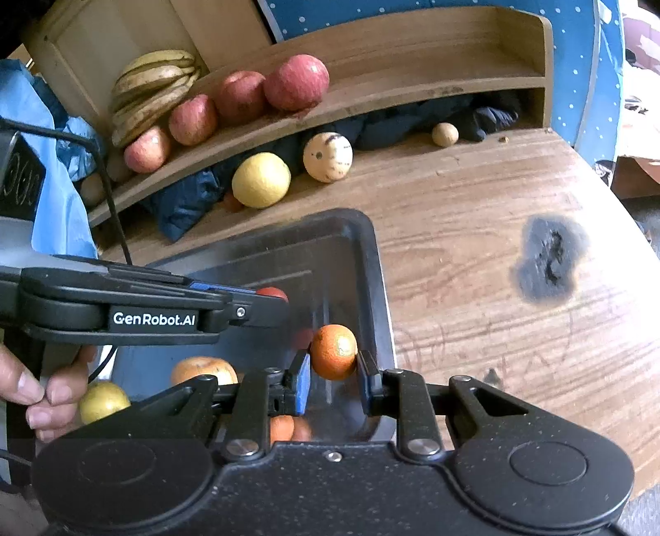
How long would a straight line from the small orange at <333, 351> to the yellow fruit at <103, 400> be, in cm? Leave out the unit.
20.2
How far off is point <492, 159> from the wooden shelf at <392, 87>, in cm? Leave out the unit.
12.5
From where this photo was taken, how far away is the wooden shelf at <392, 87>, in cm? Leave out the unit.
26.6
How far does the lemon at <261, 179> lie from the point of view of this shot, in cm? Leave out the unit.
27.8
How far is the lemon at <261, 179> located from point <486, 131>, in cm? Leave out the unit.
24.2
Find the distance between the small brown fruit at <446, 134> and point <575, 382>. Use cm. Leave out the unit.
25.6
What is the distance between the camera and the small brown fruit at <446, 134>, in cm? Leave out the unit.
27.6
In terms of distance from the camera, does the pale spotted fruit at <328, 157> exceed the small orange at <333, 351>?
Yes
